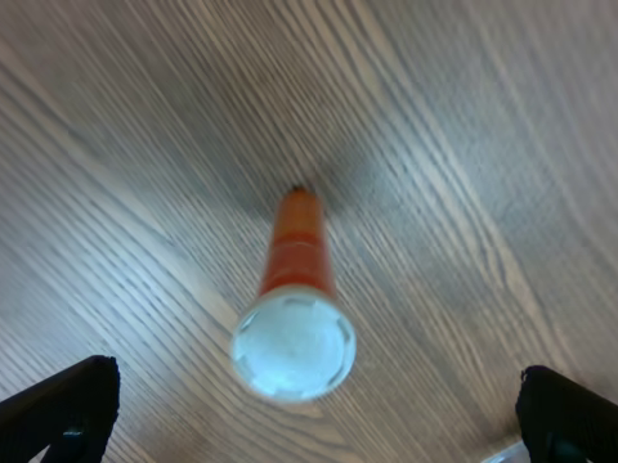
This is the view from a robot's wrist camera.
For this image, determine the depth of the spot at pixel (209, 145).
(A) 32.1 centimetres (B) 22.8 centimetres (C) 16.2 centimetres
B
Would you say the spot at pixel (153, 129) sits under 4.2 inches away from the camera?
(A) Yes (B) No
B
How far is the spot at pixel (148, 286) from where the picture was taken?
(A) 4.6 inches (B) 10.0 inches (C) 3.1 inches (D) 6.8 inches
B
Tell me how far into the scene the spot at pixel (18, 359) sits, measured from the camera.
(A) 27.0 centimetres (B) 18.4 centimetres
A
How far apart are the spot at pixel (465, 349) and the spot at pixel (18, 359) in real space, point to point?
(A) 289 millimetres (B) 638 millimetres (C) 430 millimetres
A
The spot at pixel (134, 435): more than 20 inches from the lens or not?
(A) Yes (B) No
B
